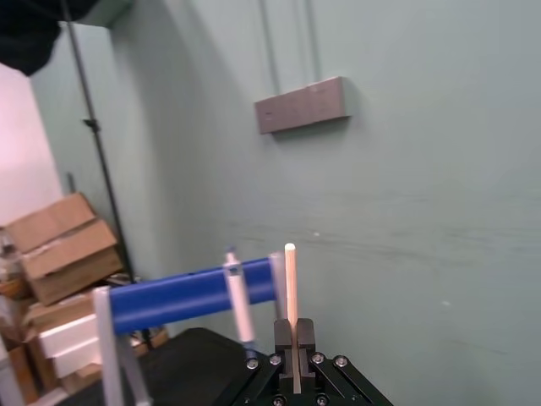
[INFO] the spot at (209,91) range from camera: 1066 millimeters
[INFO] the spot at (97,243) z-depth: 1665 millimeters
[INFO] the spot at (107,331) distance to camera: 489 millimeters
